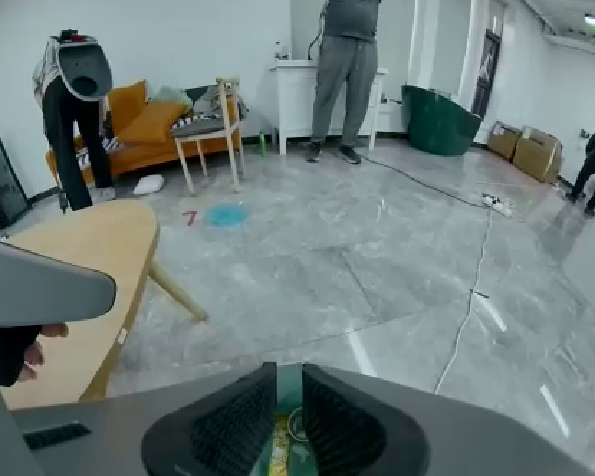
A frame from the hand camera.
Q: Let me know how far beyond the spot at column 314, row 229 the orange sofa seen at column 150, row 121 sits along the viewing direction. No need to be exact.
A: Approximately 29 cm.
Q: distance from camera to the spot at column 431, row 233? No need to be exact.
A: Approximately 104 cm.
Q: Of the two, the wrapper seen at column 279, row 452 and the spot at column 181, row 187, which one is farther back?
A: The spot at column 181, row 187.
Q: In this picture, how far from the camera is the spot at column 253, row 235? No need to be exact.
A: Approximately 102 cm.
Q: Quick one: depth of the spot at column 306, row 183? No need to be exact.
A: Approximately 145 cm.
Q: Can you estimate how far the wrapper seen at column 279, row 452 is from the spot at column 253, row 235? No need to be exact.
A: Approximately 85 cm.
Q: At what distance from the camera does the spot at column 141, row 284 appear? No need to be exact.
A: Approximately 23 cm.
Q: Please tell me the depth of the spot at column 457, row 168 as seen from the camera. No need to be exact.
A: Approximately 190 cm.
